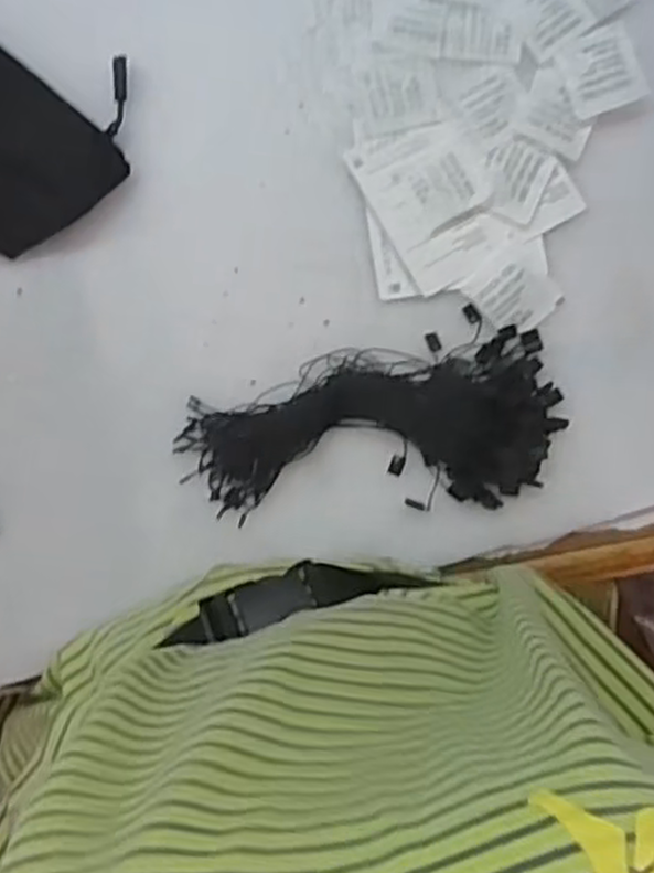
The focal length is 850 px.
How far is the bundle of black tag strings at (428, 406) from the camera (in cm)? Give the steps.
Edge pixels: (178, 453), (560, 391)
True span ≈ 19.9 cm
Span in pixels = √((560 − 178)² + (453 − 391)²) = 387 px
Depth = focal length × true span ÷ span in pixels = 850 × 19.9 ÷ 387 = 43.7 cm
